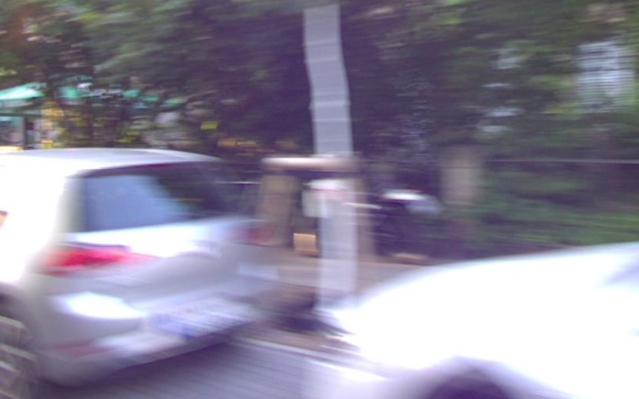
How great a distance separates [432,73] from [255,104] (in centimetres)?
294

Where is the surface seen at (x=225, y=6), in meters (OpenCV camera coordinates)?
(-1.07, -2.14, 8.66)

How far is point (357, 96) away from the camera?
31.6 feet

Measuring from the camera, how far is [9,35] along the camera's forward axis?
1247cm

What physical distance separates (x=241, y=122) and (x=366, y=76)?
1.91 metres

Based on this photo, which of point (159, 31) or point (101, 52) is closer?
point (159, 31)

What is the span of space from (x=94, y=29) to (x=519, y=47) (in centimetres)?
633

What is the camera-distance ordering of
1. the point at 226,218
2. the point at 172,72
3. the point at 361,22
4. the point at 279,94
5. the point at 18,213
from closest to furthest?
1. the point at 18,213
2. the point at 226,218
3. the point at 361,22
4. the point at 172,72
5. the point at 279,94

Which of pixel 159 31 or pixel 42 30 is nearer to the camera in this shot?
pixel 159 31

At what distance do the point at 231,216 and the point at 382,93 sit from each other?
4.99m

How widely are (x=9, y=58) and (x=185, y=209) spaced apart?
1052 centimetres

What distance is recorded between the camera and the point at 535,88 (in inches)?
328

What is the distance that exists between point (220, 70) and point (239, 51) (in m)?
1.09

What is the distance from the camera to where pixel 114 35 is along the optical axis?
38.2 feet

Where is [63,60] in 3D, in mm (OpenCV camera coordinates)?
(-4209, -2224, 12518)

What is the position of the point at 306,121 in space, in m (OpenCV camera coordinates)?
(-0.18, -1.05, 10.48)

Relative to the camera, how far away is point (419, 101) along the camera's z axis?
9374 mm

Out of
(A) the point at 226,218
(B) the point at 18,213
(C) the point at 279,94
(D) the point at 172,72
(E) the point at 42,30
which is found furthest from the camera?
(E) the point at 42,30

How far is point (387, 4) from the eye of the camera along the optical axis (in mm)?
9092

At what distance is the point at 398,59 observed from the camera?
964 cm

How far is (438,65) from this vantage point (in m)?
8.68

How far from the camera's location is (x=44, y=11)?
1259cm
